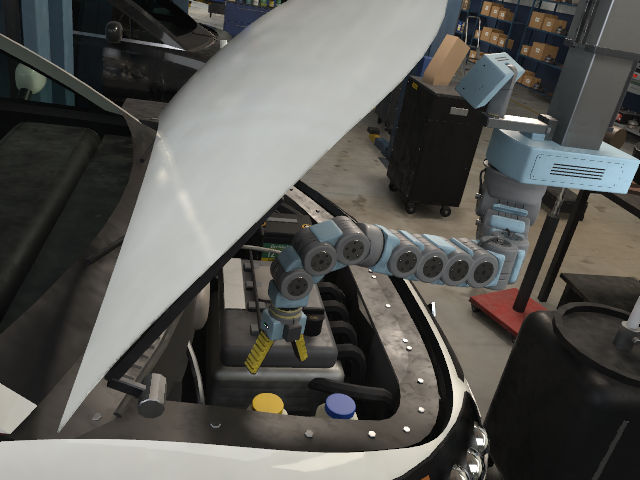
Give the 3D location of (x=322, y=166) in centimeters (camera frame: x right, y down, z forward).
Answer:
(2.4, -69.5, 531.7)

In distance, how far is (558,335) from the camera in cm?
182.3

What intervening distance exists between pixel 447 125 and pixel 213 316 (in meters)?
3.072

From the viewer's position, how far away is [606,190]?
1389 millimetres

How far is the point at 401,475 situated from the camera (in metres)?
1.042

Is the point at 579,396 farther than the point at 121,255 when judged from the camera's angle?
Yes

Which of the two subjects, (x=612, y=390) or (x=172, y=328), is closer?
(x=172, y=328)

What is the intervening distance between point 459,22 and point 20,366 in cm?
1600.0

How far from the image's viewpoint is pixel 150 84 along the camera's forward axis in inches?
145.03

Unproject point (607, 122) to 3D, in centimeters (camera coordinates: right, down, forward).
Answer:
(69.3, -28.3, 135.4)

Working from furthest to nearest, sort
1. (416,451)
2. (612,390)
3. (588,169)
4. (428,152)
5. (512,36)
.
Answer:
(512,36), (428,152), (612,390), (588,169), (416,451)

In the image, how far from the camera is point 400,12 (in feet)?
3.286

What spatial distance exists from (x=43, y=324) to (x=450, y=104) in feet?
12.162

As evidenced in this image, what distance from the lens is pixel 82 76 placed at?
3.590m

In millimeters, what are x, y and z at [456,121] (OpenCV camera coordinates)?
(1027, -892, 4228)

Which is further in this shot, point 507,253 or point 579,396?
point 579,396

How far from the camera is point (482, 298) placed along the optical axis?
3.335 metres

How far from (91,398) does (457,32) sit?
1575.4 centimetres

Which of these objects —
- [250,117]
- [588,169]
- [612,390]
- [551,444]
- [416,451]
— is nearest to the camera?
[250,117]

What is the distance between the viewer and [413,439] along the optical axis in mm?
1202

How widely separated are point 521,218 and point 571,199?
4.019m

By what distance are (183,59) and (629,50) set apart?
3.002 metres

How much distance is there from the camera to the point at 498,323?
3167 mm
